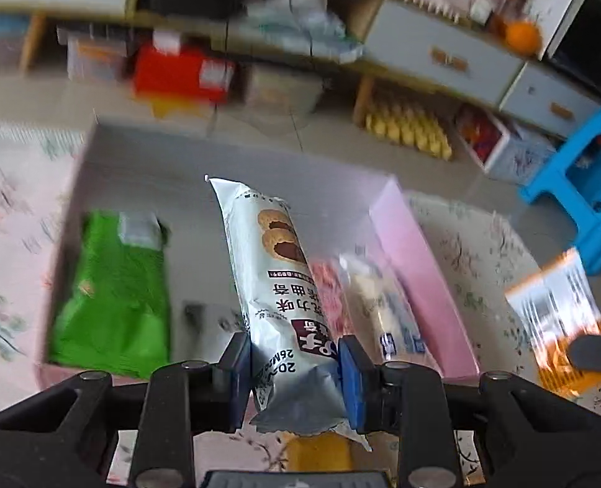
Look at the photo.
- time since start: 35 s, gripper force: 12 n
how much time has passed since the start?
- 35 s have passed since the start.
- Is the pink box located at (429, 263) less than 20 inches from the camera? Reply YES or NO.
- YES.
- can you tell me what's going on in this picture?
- a black gripper is holding a snack packet over an open box with a few other packets in it, on a floral-patterned tablecloth.
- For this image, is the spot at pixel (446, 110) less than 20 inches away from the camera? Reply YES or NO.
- NO.
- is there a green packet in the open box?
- yes, on the left side
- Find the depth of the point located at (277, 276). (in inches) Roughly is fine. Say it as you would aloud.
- Six inches.
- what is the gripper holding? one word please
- packet
